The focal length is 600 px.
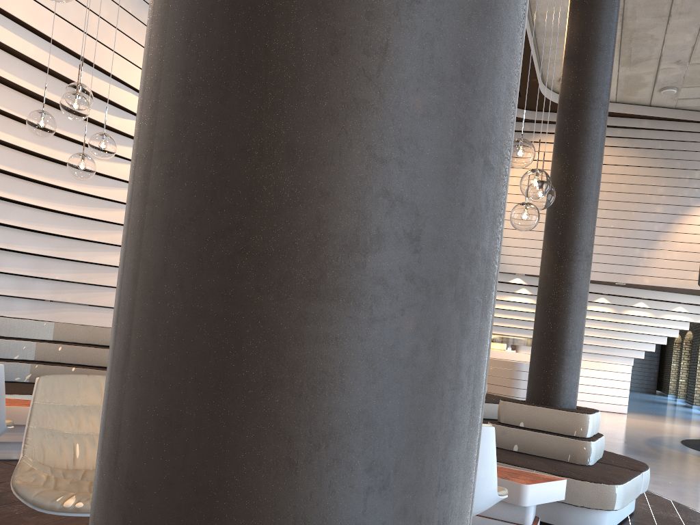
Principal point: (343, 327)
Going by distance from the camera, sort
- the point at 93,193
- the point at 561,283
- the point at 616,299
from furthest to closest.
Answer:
the point at 616,299 > the point at 93,193 > the point at 561,283

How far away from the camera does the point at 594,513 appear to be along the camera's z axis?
375 centimetres

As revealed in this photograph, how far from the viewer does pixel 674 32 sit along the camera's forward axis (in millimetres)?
9072

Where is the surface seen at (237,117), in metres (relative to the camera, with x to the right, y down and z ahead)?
(-0.08, -0.16, 0.45)

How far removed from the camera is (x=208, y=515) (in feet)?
1.46

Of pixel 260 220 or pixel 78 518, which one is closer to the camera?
pixel 260 220

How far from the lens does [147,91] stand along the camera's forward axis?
52 centimetres

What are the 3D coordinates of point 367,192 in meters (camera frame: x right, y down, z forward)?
(0.02, -0.10, 0.45)

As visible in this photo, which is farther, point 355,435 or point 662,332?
point 662,332

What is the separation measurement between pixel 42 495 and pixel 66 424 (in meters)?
0.54

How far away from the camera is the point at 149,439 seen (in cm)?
47

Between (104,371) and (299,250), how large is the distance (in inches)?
201

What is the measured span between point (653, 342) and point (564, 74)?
33.5 ft

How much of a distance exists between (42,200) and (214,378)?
195 inches

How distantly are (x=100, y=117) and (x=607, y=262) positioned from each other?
33.6 feet

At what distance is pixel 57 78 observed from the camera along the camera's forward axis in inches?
174

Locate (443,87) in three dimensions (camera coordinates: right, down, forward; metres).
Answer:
(0.08, -0.19, 0.47)

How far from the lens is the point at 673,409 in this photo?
674 inches

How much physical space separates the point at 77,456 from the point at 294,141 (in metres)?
2.55

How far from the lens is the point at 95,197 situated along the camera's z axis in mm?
5103

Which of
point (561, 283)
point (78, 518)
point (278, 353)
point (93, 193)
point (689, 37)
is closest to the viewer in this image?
point (278, 353)

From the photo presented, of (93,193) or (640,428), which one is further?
(640,428)

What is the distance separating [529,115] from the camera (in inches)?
475
